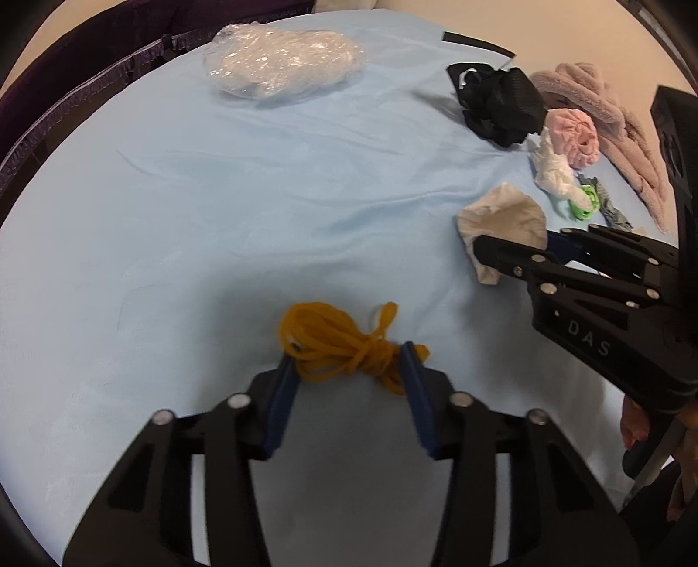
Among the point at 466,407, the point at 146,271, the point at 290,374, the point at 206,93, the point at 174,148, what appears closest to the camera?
the point at 466,407

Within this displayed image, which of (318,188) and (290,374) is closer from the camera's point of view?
(290,374)

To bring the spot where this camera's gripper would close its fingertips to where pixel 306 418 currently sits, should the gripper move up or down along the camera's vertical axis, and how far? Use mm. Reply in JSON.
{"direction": "down", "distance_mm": 28}

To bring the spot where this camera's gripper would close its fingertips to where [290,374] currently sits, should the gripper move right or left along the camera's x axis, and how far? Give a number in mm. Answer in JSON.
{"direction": "left", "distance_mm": 24}

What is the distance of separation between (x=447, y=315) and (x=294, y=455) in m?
0.107

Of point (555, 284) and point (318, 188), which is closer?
point (555, 284)

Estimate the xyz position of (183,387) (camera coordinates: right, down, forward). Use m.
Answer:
(-0.083, 0.052, 0.106)

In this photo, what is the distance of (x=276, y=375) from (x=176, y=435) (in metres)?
0.045

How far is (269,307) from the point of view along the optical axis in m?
0.128

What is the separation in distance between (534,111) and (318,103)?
191 millimetres

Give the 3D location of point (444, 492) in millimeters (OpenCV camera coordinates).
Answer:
(49, 112, 104)

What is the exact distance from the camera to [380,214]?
0.156 m

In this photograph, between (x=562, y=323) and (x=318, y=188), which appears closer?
(x=562, y=323)

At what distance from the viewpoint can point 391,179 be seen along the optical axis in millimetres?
169

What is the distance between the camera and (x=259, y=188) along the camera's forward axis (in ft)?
0.497

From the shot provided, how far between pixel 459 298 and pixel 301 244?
9.4 centimetres

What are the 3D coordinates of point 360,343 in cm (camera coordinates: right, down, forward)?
(0.4, 2.7, 11.7)

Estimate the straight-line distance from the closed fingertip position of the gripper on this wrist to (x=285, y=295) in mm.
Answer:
43

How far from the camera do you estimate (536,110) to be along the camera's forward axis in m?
0.153

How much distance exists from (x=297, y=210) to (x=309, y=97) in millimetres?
131

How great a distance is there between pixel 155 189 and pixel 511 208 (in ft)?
0.755

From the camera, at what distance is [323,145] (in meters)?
0.172

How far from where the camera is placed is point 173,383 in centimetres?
10.6

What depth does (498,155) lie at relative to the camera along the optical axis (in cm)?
20.5

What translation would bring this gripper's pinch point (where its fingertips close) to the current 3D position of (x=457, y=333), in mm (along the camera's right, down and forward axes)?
(58, -7, 6)

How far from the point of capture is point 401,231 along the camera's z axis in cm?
15.4

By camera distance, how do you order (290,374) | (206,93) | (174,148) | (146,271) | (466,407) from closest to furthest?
(466,407) → (290,374) → (146,271) → (174,148) → (206,93)
